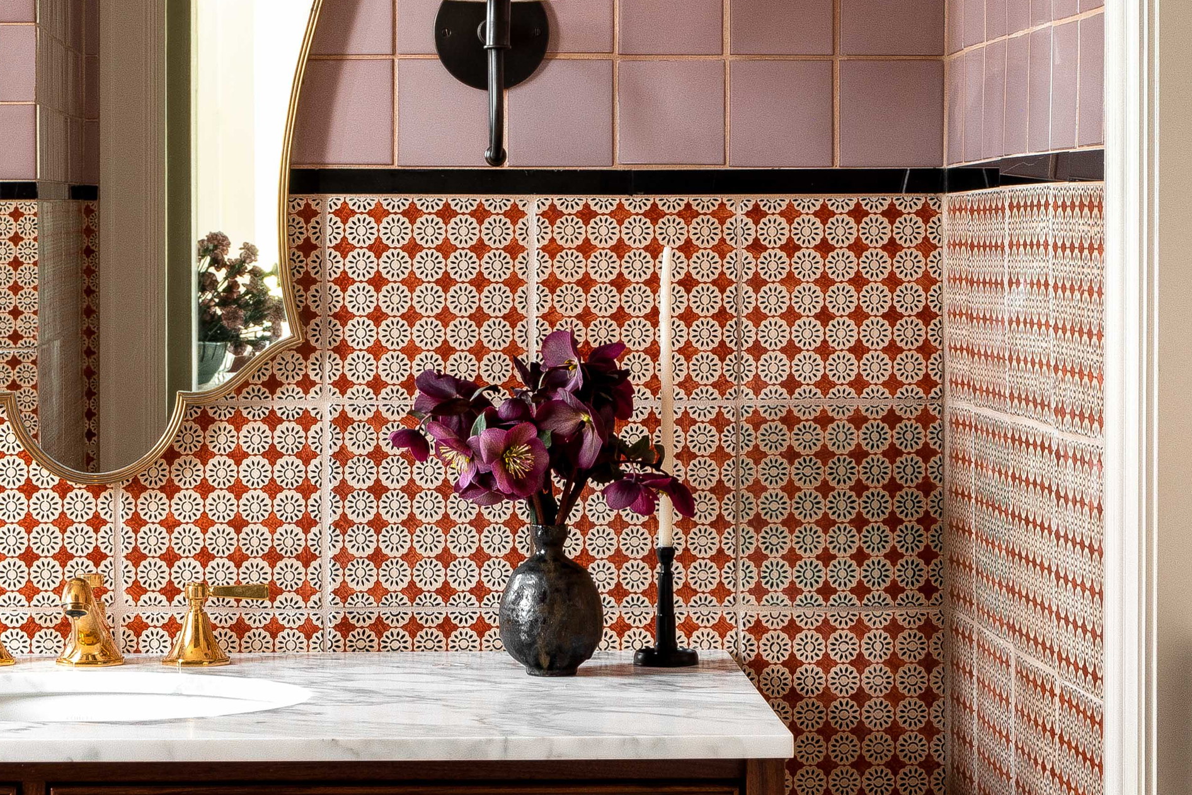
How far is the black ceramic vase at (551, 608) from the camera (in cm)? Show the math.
Edge pixels: (551, 524), (551, 674)
True size: about 16.2 cm
Apparent size = 674 - 524 = 150 px
Focal length: about 2330 px
Depth = focal length * true size / apparent size = 2330 * 16.2 / 150 = 251.6 cm
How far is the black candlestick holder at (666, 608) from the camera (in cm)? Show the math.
Edge pixels: (667, 544), (666, 668)
True size: about 13.8 cm
Apparent size = sqrt((667 - 666)^2 + (668 - 544)^2) = 124 px
Depth = focal length * true size / apparent size = 2330 * 13.8 / 124 = 259.3 cm
